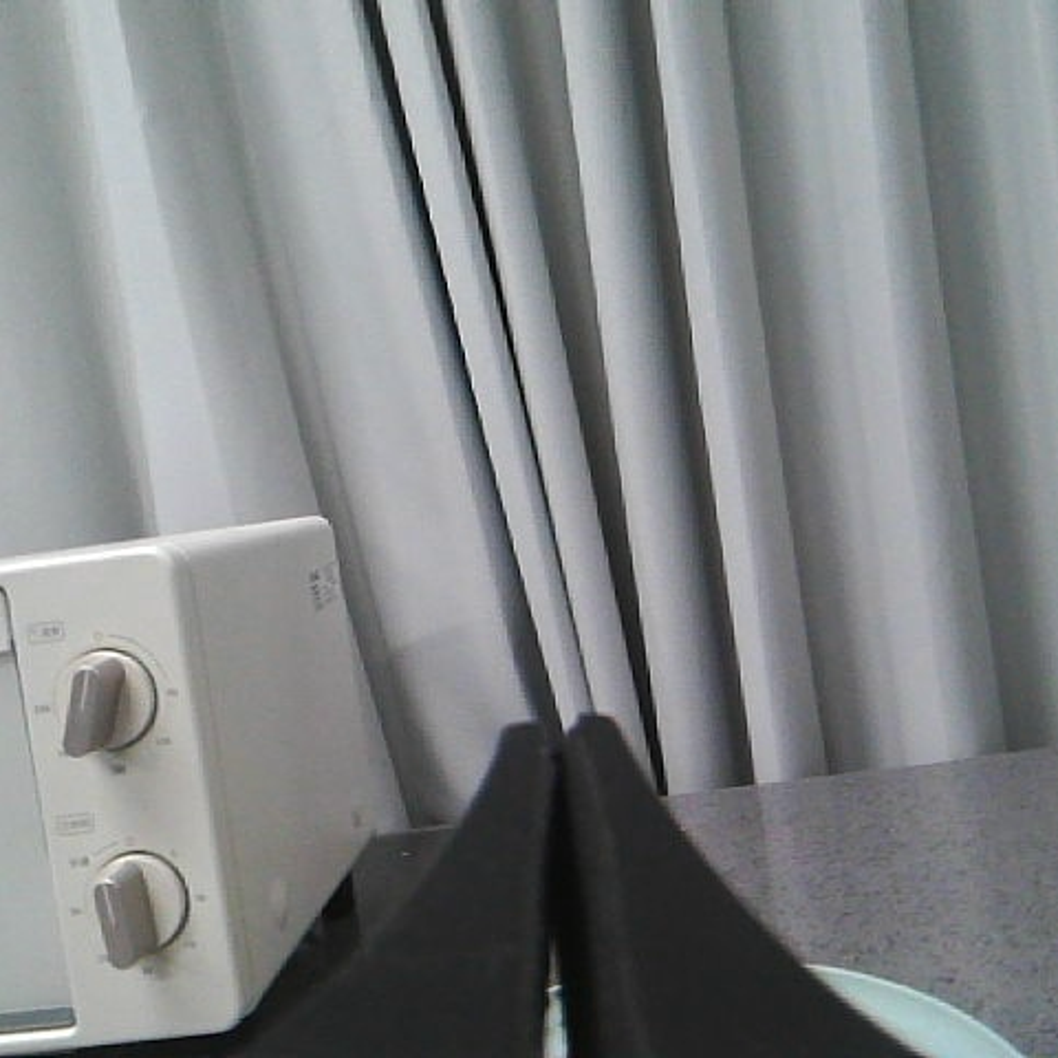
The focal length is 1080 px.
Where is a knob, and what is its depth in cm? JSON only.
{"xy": [137, 891], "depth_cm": 38.8}
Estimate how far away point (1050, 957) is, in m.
0.418
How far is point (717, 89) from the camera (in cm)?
69.5
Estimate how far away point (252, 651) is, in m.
0.453
